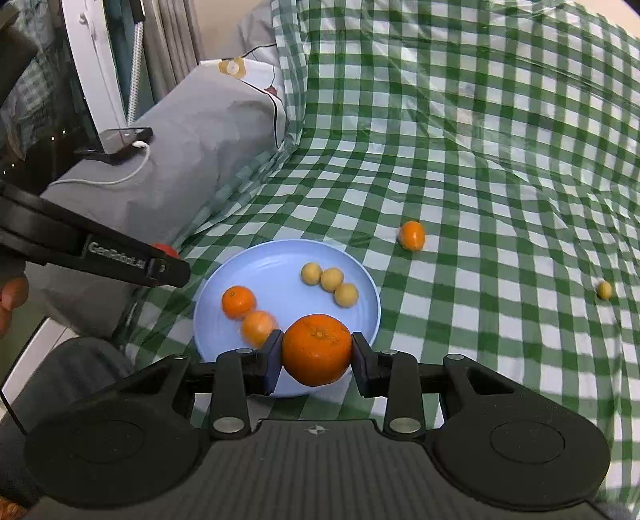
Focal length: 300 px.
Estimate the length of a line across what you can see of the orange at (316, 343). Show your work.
Real size ≈ 3.3 cm
Opposite edges: (316, 314), (316, 386)
Size in pixels = 386 - 314 = 72 px
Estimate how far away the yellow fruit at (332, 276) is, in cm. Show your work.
Real size ≈ 2.7 cm
Opposite edges: (322, 287), (339, 270)
Size in pixels = √((339 - 322)² + (287 - 270)²) = 24 px
Distance from the camera = focal length × real size / size in pixels = 300 × 2.7 / 24 = 33.8 cm
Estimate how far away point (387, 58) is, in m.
0.485
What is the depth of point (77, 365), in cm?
23.0
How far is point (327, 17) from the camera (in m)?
0.473
